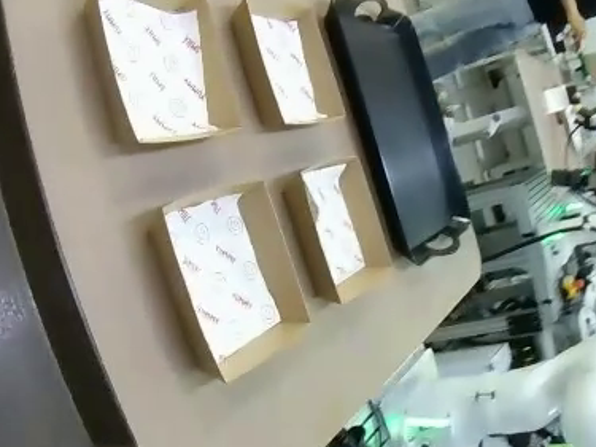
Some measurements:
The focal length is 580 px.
**Question:** Which one is closer to the lens, pixel (264, 264) or pixel (78, 62), in this image? Tell me briefly.
**Answer:** Looks like pixel (78, 62).

**Question:** Find the depth of pixel (100, 99). Tell me briefly.
**Answer:** The camera is 43 cm from pixel (100, 99).

**Question:** Is pixel (216, 151) out past 73 cm from the camera?
**Answer:** nope

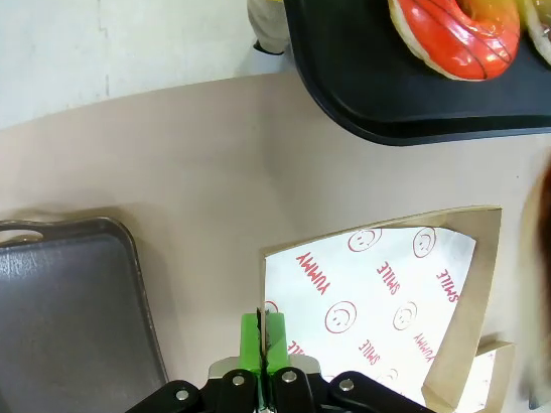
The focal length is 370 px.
**Question:** Which one is closer to the lens, pixel (125, 21) or pixel (548, 143), in this image? Tell me briefly.
**Answer:** Looks like pixel (548, 143).

**Question:** Find the depth of pixel (159, 19). Tell me briefly.
**Answer:** The camera is 98 cm from pixel (159, 19).

**Question:** Is pixel (195, 19) out past 40 cm from the camera?
**Answer:** yep

